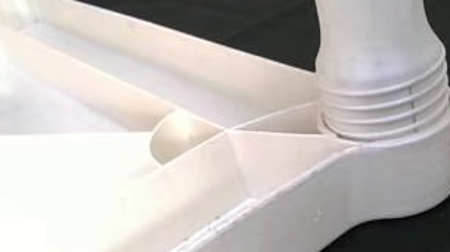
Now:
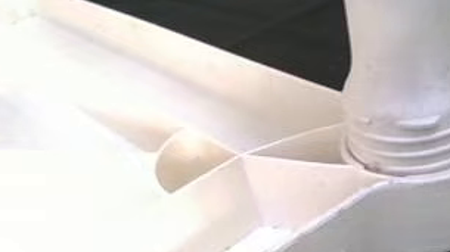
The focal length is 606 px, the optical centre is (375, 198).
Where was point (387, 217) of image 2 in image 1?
[357, 178]
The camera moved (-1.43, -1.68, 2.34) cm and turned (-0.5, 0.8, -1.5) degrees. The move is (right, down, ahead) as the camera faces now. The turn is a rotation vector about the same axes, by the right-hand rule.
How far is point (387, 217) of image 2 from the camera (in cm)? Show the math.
In image 1: (357, 178)
Lens distortion: small
Without the rotation = (357, 178) rotated by (0.5, -0.8, 1.5) degrees = (349, 172)
Disparity in y = 172 - 217 = -45 px
Pixels from centre = 172 - 198 = -26 px
Depth = (focal length × move down - pixels from centre × move ahead) / disparity = (606 × (-1.68) - (-26) × 2.34) / (-45) = (-1018.08 - (-60.84)) / (-45) = -957.24 / (-45) = 21.3 cm
